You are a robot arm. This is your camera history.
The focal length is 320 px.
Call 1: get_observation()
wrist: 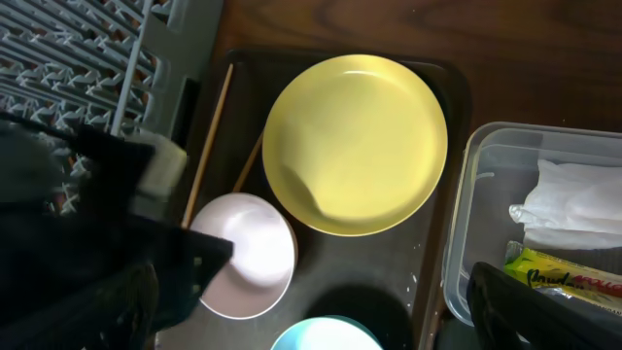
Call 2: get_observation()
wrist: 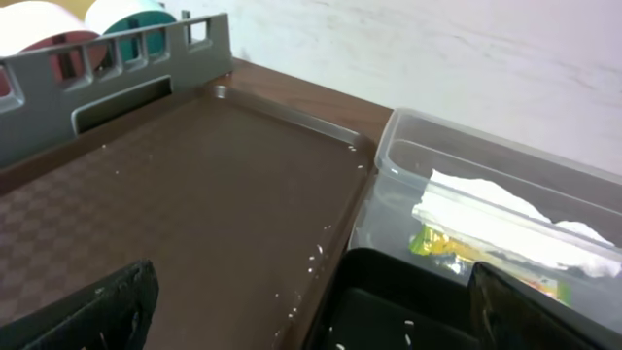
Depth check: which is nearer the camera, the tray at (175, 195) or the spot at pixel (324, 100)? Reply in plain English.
The tray at (175, 195) is closer to the camera.
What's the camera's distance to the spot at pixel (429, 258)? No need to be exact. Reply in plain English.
About 274 millimetres from the camera.
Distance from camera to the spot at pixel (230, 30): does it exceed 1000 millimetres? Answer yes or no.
No
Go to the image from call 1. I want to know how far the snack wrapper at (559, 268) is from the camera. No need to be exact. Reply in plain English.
That's 255 millimetres.
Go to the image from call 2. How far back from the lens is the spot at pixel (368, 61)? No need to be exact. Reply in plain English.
That's 549 millimetres.
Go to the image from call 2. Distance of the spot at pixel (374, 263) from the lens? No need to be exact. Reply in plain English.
Its depth is about 250 millimetres.
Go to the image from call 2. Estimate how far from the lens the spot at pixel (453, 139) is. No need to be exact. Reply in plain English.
It's 317 millimetres away.
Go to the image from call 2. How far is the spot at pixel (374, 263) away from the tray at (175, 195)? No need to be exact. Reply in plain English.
That's roughly 197 millimetres.
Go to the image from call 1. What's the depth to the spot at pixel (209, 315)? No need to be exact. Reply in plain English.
It's about 356 millimetres away.
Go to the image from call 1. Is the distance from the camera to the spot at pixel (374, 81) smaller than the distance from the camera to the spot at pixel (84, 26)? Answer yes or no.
Yes
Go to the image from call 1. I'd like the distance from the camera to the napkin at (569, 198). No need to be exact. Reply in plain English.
I'd estimate 248 millimetres.
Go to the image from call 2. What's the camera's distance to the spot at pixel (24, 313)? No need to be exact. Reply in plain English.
I'd say 202 millimetres.
